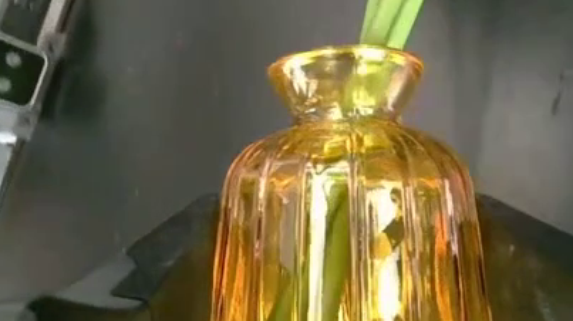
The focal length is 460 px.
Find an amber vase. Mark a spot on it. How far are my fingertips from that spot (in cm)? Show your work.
Where the fingertips would meet: at (363, 216), depth ~ 10.9 cm
Amber vase: at (353, 308), depth ~ 7.1 cm
Ahead = object depth - fingertip depth = 7.1 - 10.9 = -3.8 cm
Right of the fingertips ~ -0.5 cm
Down from the fingertips ~ 0.8 cm
Distance = sqrt(ahead**2 + right**2 + down**2) = sqrt((-3.8)**2 + (-0.5)**2 + 0.8**2) = 3.9 cm
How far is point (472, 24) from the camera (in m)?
0.21
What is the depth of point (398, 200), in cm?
7.7
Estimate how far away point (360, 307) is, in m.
0.07
